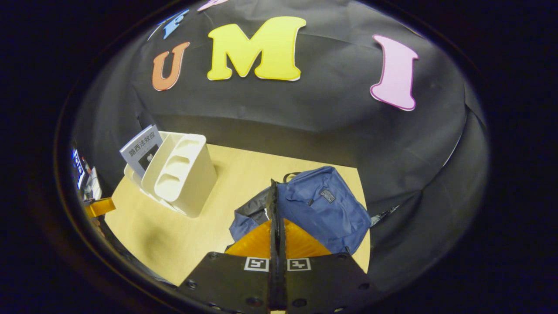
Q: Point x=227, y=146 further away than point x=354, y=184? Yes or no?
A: Yes
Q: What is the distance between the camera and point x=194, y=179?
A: 35.1 cm
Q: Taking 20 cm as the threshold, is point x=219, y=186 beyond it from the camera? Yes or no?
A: Yes
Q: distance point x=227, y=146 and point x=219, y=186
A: 25.0 cm
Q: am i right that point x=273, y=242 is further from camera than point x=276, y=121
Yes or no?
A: No
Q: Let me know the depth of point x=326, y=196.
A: 40.9 cm
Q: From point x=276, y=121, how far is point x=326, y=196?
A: 32.9 cm
